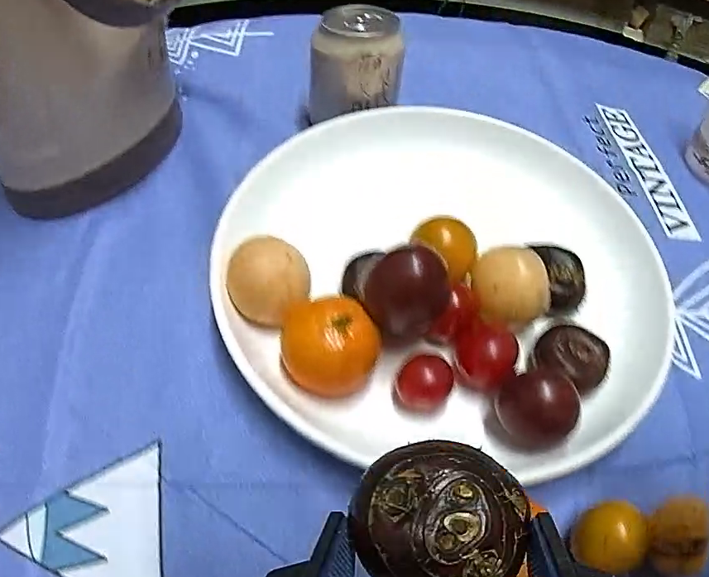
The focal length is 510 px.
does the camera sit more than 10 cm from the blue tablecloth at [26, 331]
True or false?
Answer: True.
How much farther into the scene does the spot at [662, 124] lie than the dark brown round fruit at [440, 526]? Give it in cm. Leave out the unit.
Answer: 33.6
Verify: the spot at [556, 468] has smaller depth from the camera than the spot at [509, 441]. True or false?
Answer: True.
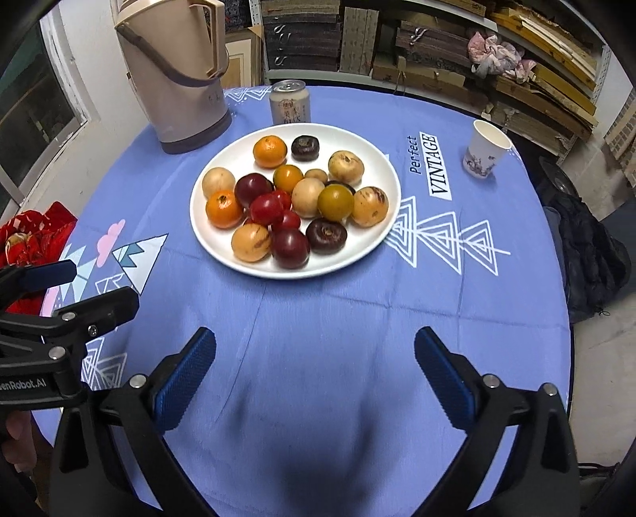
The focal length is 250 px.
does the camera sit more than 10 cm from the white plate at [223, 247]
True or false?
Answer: True.
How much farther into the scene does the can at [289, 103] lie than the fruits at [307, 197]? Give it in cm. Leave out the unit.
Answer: 5.9
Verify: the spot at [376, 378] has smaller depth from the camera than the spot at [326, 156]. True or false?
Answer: True.
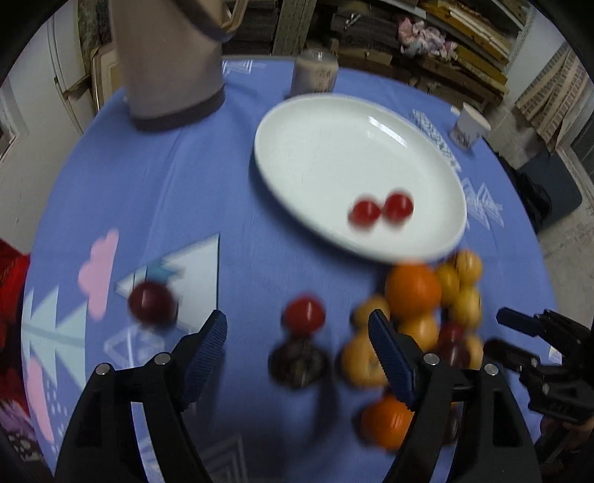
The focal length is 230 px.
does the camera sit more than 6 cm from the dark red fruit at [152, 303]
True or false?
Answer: True.
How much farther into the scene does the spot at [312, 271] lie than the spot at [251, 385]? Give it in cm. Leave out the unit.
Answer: 4.5
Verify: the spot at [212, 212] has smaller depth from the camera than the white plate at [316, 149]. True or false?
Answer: True.
